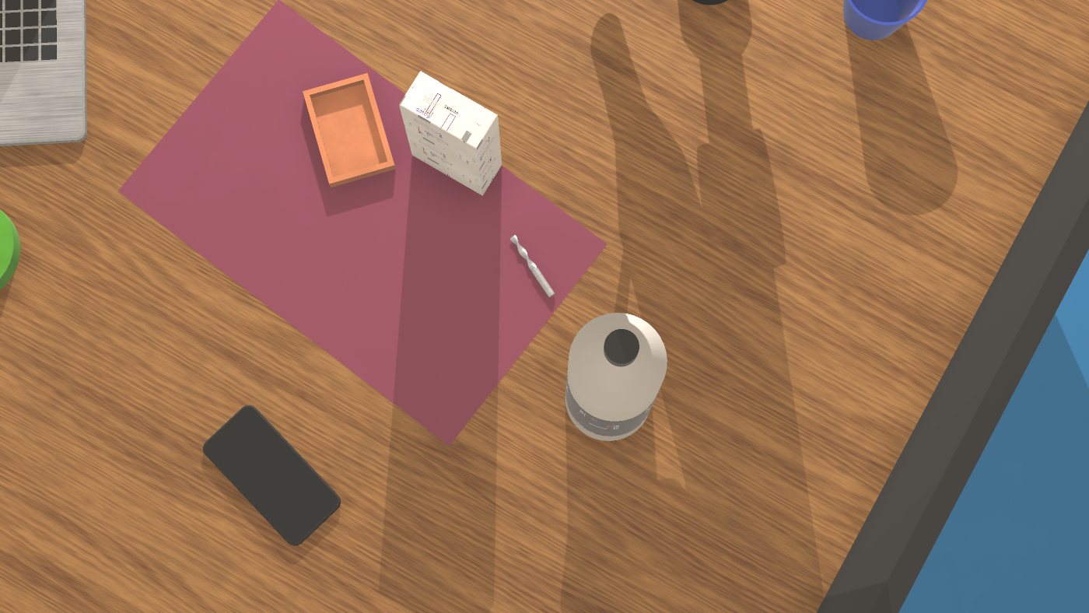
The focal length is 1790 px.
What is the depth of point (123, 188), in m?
1.860
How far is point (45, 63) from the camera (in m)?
1.874
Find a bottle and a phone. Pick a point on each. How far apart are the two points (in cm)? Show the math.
Bottle: pixel (614, 376), depth ~ 154.5 cm
Phone: pixel (271, 475), depth ~ 179.6 cm
Gap in the image plane ~ 35.2 cm
Depth gap = 179.6 - 154.5 = 25.1 cm
Total distance = sqrt(gap in the image plane**2 + depth gap**2) = sqrt(35.2**2 + 25.1**2) = 43.2 cm
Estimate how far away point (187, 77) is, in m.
1.884
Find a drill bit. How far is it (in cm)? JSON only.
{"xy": [533, 267], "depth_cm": 183.9}
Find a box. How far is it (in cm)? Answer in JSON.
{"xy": [452, 133], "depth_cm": 168.9}
